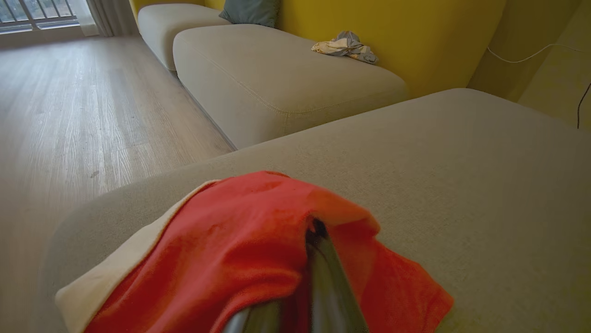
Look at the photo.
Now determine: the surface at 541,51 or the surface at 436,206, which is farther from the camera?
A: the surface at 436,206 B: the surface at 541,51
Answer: B
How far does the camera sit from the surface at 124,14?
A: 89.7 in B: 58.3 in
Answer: A
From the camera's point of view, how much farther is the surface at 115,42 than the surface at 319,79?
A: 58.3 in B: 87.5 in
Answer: A
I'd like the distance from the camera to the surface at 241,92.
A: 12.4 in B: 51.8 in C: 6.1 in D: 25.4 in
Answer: D
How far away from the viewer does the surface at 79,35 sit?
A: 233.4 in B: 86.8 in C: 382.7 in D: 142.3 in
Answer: B
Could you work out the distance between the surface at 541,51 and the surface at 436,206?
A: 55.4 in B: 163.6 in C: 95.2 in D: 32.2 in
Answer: D
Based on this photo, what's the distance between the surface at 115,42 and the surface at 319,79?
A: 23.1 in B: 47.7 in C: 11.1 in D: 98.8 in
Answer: D
